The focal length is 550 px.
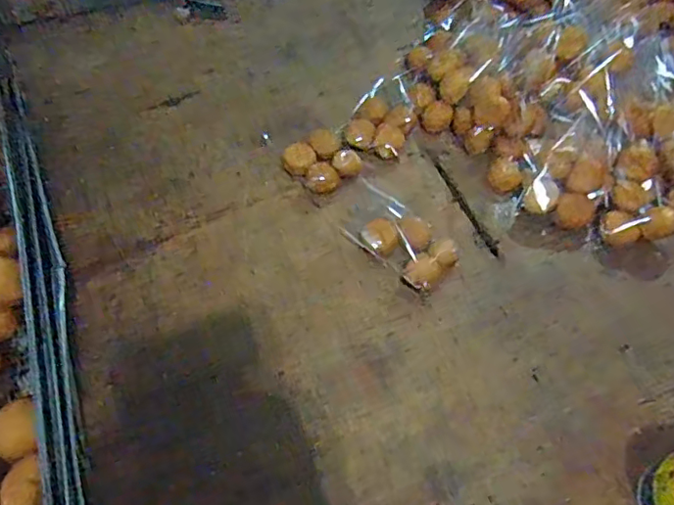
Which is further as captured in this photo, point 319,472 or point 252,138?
point 252,138

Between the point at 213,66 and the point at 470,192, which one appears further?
the point at 213,66

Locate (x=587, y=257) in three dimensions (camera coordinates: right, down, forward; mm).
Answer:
(340, 7, 751)

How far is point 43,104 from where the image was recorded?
0.87 meters

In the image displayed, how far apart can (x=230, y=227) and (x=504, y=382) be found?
41.8 centimetres

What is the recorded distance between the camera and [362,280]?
0.72 meters

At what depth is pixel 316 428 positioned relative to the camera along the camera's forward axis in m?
0.63

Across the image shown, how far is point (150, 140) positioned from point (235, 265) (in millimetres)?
271

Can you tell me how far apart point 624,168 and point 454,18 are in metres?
0.41

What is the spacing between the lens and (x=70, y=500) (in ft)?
1.48

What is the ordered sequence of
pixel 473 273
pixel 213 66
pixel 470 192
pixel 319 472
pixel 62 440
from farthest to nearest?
pixel 213 66 → pixel 470 192 → pixel 473 273 → pixel 319 472 → pixel 62 440

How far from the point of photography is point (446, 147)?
33.67 inches

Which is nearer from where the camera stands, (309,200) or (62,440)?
(62,440)

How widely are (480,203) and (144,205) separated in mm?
487

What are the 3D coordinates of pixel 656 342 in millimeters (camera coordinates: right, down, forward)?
(397, 111, 686)

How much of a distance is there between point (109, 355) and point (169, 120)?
0.41 metres

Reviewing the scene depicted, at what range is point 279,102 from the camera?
915 mm

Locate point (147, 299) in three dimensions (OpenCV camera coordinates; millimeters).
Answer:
(-242, 61, 702)

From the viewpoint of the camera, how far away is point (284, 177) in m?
0.82

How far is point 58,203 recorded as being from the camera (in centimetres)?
76.3

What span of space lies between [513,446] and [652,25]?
69.7 cm

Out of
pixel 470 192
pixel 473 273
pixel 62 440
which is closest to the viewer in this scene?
pixel 62 440

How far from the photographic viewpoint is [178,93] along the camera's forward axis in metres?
0.92
